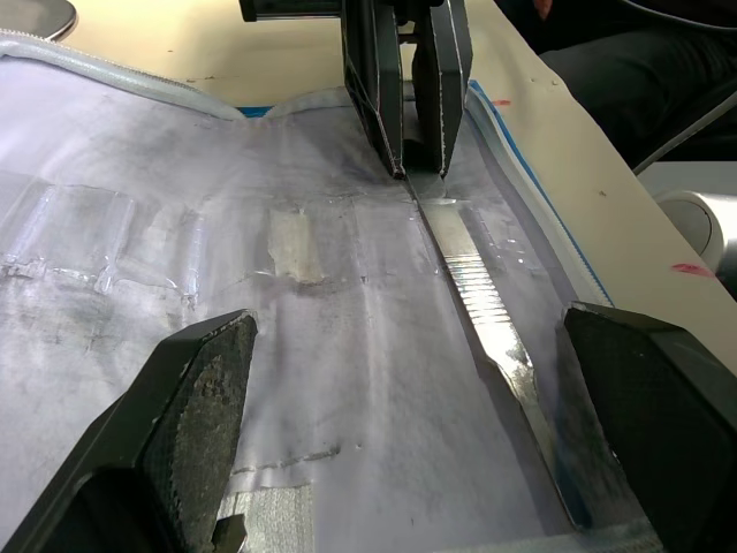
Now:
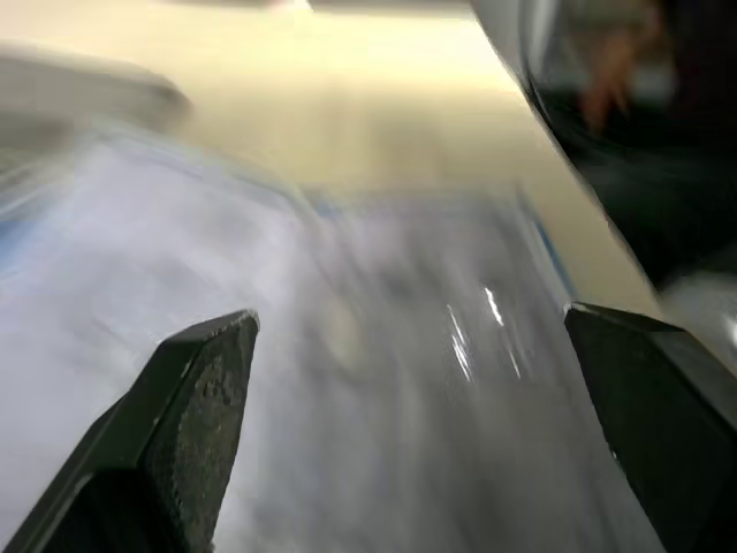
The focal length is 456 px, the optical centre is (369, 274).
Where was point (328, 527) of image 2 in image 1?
[285, 449]
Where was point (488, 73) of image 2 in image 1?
out of view
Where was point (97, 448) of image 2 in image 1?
on the gripper
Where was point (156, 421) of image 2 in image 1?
on the gripper
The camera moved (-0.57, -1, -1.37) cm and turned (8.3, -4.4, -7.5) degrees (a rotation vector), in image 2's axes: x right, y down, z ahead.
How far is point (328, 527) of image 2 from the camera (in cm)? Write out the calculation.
Same point in image 1: (285, 449)
Lens distortion: small
With the camera's turn undone = (285, 449) rotated by (-8.3, 4.4, 7.5) degrees = (289, 515)
Parallax in x = 289 - 328 = -39 px
Pixels from centre = 289 - 369 = -80 px
Depth = (focal length * move right - pixels from centre * move ahead) / parallax = (456 * (-0.57) - (-80) * (-1.37)) / (-39) = (-259.92 - 109.6) / (-39) = -369.52 / (-39) = 9.5 cm
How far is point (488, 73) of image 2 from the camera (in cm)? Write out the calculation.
Same point in image 1: out of view, so can't triangulate
Depth: about 39.0 cm
